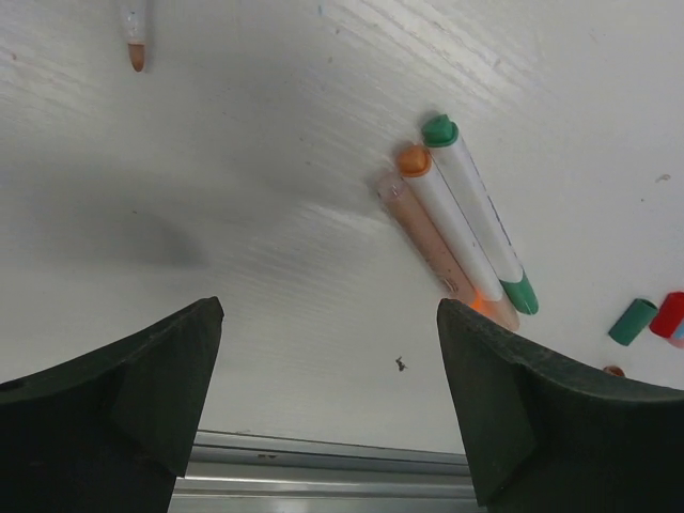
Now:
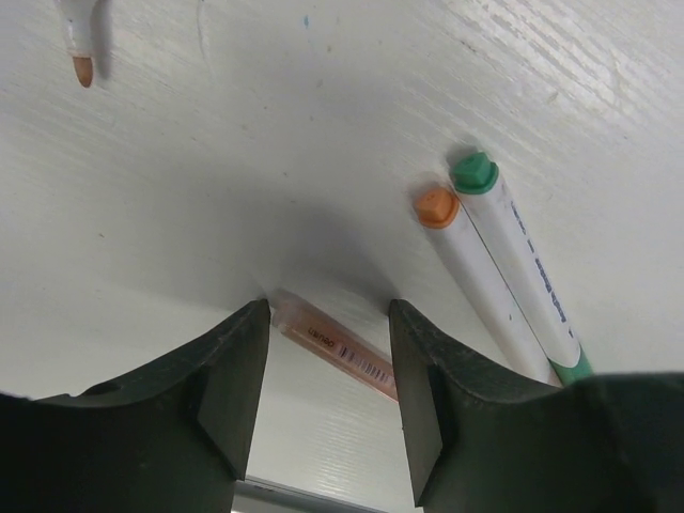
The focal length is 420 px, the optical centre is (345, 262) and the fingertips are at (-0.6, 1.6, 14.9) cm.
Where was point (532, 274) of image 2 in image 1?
[486, 207]
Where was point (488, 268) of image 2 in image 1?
[453, 206]
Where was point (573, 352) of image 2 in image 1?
[518, 269]
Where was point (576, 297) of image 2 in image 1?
[516, 224]
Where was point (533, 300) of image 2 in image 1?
[488, 230]
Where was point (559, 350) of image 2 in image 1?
[508, 269]
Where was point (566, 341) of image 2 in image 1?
[513, 261]
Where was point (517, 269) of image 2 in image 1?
[475, 205]
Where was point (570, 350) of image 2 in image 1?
[516, 268]
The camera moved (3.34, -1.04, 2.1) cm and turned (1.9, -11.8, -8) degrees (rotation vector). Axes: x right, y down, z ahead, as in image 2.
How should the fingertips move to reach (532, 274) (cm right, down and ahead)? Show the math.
Match in image 1: (486, 207)
Lens distortion: small
Without the rotation = (486, 207) rotated by (-1.9, 11.8, 8) degrees = (596, 245)
Disparity in x = 596 - 532 = 64 px
Pixels from centre = 596 - 345 = 251 px
Depth = (focal length · move right - pixels from centre · move ahead) / disparity = (420 · 3.34 - 251 · 2.1) / 64 = (1402.8 - 527.1) / 64 = 875.7 / 64 = 13.7 cm
Right of the camera = (x - centre x) · depth / focal length = (532 - 345) · 13.7 / 420 = 6.1 cm
Down from the camera = (y - centre y) · depth / focal length = (274 - 262) · 13.7 / 420 = 0.4 cm
Offset = (right, down, depth) - fingertips = (6.1, 0.4, 13.7) - (-0.6, 1.6, 14.9) = (6.7, -1.2, -1.2) cm
Between the fingers? no
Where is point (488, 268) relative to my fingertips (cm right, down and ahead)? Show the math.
Match in image 1: (453, 206)
Lens distortion: small
Without the rotation = (453, 206) rotated by (-1.9, 11.8, 8) degrees = (558, 239)
Disparity in x = 558 - 488 = 70 px
Pixels from centre = 558 - 345 = 213 px
Depth = (focal length · move right - pixels from centre · move ahead) / disparity = (420 · 3.34 - 213 · 2.1) / 70 = (1402.8 - 447.3) / 70 = 955.5 / 70 = 13.7 cm
Right of the camera = (x - centre x) · depth / focal length = (488 - 345) · 13.7 / 420 = 4.7 cm
Down from the camera = (y - centre y) · depth / focal length = (268 - 262) · 13.7 / 420 = 0.2 cm
Offset = (right, down, depth) - fingertips = (4.7, 0.2, 13.7) - (-0.6, 1.6, 14.9) = (5.3, -1.4, -1.2) cm
Between the fingers? no
